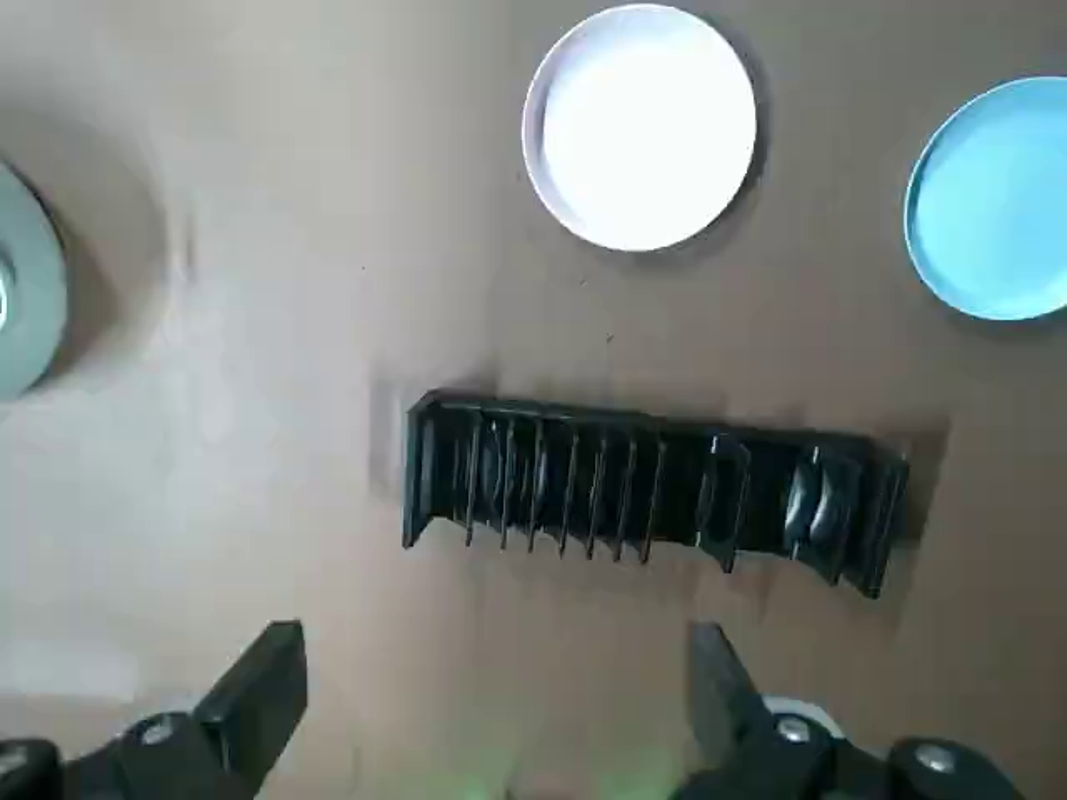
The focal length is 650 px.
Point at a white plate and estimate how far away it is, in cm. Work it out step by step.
Pixel: (639, 127)
Endpoints: (522, 128), (757, 128)
Size in the image = 757 - 522 = 235 px
Real size ≈ 18.9 cm
Depth = focal length · real size / size in the image = 650 · 18.9 / 235 = 52.3 cm
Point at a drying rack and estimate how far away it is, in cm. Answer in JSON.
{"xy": [651, 492], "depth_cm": 55.8}
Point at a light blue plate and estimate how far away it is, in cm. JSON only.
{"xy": [1001, 200], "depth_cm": 52.5}
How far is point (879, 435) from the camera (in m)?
0.574
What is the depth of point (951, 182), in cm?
52.4
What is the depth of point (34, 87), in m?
0.550
